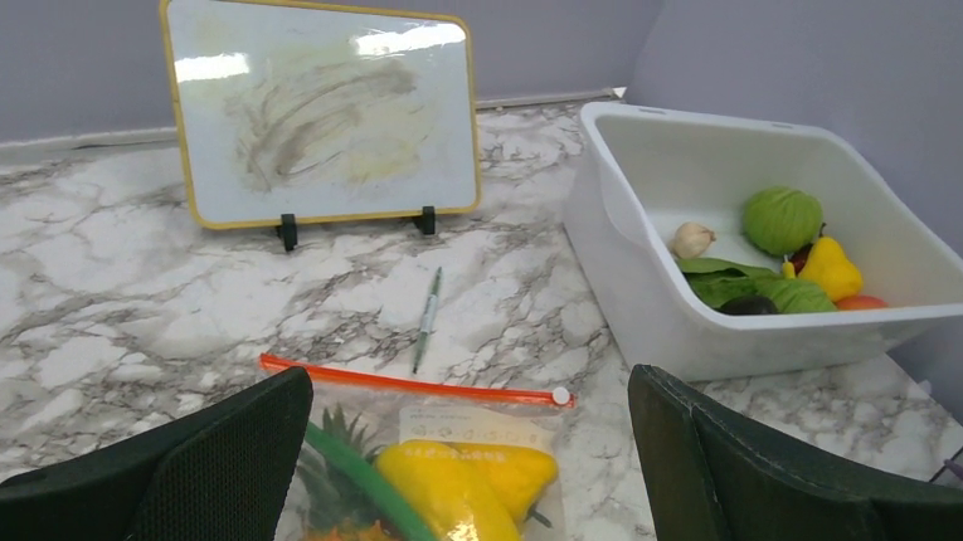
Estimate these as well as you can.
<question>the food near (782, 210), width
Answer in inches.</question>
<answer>Best guess: 4 in.</answer>
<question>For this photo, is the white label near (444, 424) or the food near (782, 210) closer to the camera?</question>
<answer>Should be the white label.</answer>
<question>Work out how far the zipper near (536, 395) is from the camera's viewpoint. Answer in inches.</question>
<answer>19 in, roughly.</answer>
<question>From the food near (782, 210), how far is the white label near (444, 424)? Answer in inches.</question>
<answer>22 in</answer>
